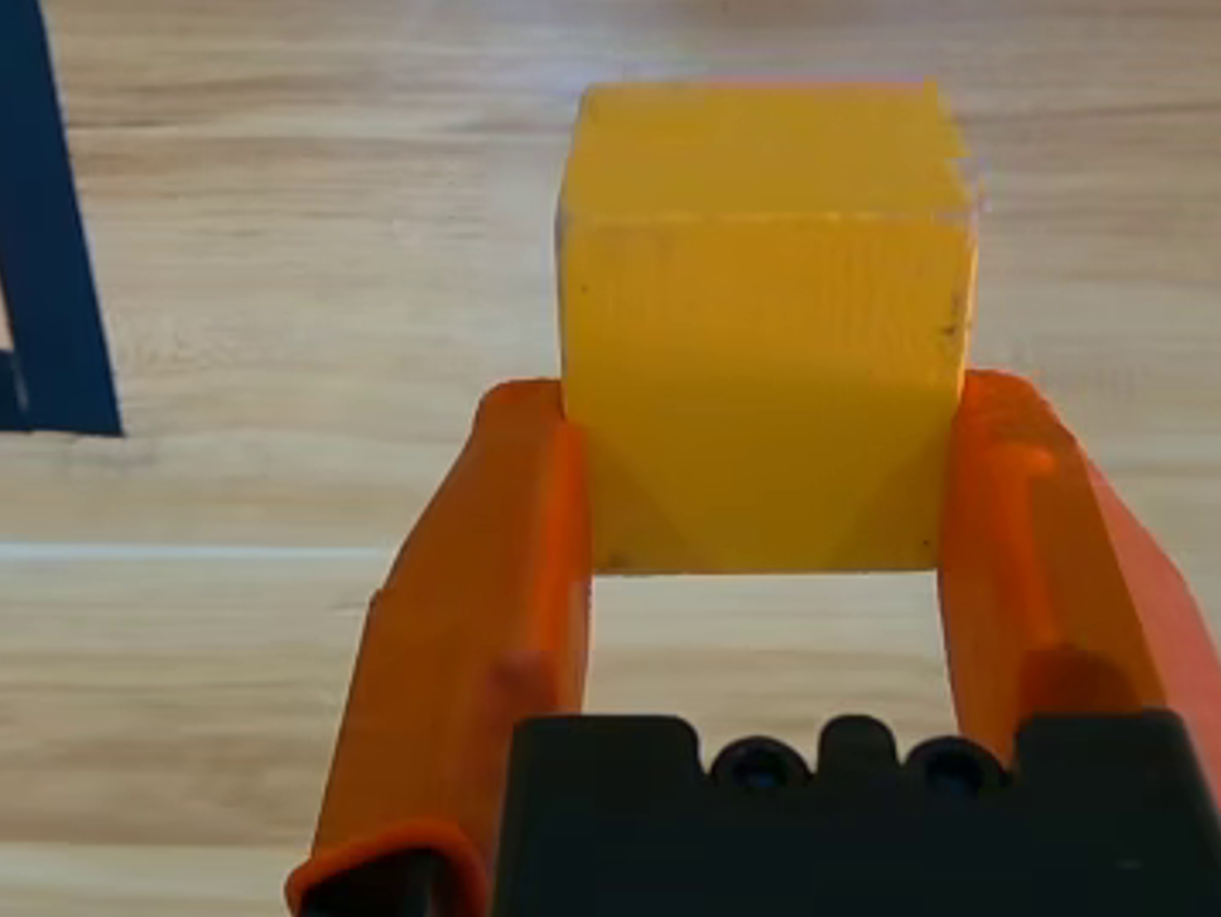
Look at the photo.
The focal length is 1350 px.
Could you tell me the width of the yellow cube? Probably around 3.9 cm.
